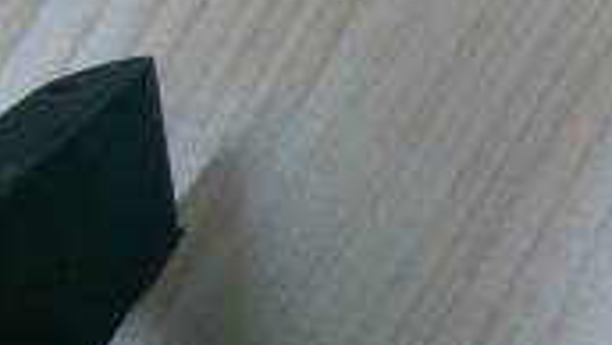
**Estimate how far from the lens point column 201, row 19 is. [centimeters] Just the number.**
11.4

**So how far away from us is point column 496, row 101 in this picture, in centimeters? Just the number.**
10.1

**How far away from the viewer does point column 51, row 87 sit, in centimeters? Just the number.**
8.6

